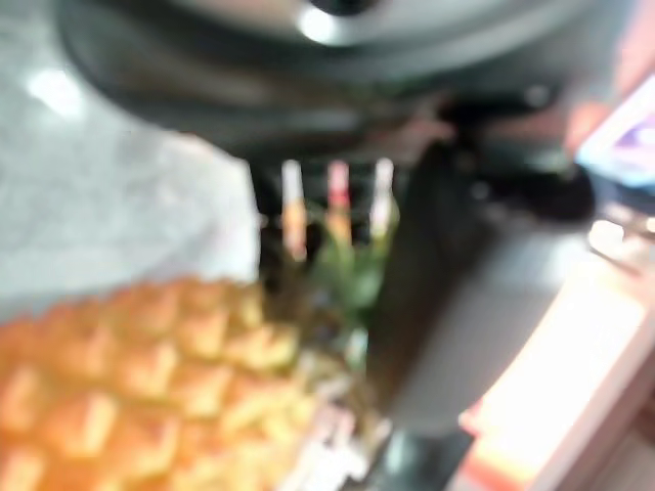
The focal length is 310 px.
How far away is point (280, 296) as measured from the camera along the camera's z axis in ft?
0.434

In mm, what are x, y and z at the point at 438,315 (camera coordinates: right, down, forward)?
(21, 13, 69)

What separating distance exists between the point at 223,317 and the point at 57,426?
4.7 centimetres

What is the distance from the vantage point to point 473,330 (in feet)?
0.228

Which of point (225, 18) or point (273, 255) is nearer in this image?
point (225, 18)

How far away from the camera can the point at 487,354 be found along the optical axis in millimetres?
77

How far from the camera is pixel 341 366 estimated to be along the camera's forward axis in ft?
0.410

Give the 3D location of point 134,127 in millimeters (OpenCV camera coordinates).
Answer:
(-326, -205, 487)

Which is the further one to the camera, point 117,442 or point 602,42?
point 117,442

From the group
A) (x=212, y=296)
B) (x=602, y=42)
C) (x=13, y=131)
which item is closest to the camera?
(x=602, y=42)

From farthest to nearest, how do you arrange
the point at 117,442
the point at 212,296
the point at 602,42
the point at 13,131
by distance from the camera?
the point at 13,131, the point at 212,296, the point at 117,442, the point at 602,42

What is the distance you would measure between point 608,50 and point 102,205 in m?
0.650

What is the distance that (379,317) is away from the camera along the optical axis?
0.091 meters

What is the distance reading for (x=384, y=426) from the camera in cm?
11.6

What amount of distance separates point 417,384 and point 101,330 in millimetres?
92

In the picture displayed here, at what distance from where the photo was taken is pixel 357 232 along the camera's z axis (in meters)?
0.152

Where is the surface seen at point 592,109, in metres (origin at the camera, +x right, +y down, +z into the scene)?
(0.033, -0.019, 0.040)

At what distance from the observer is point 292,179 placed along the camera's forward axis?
5.04 inches

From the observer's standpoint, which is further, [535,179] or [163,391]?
[163,391]

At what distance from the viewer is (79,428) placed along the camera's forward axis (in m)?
0.073

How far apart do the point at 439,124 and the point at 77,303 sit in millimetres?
117

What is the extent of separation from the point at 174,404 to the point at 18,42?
0.490 meters

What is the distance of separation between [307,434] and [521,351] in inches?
3.29
